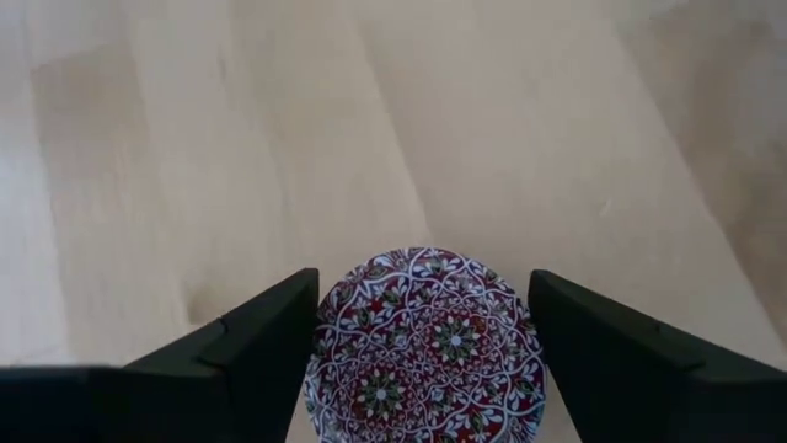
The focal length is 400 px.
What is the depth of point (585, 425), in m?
0.08
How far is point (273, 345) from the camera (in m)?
0.07
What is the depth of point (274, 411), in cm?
7.7
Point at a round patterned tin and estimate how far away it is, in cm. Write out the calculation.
Position in the image: (424, 373)
Endpoints: (315, 346), (538, 344)
Apparent span = sqrt((538 - 315)^2 + (346 - 344)^2) = 223 px
Real span: about 5.4 cm
Depth = focal length * real span / apparent span = 400 * 5.4 / 223 = 9.7 cm
